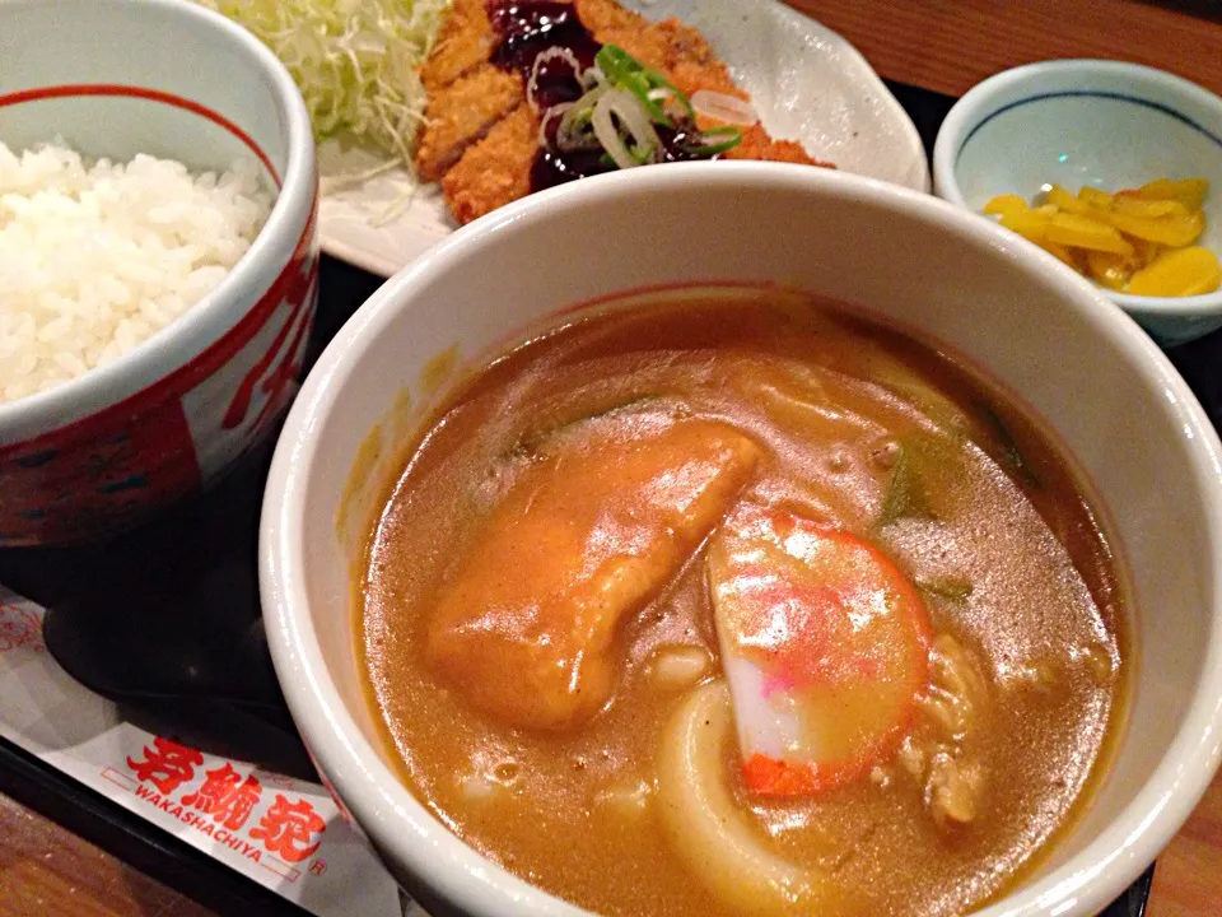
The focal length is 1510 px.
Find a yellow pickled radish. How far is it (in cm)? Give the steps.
Pixel: (1157, 227)
Endpoints: (1097, 218), (1200, 231)
Span in pixels = sqrt((1200 - 1097)^2 + (231 - 218)^2) = 104 px
Physical span ≈ 3.2 cm
Depth = focal length * physical span / span in pixels = 1510 * 3.2 / 104 = 46.5 cm
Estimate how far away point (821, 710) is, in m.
0.283
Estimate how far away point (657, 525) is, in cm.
29.6
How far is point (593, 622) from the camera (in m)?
0.286
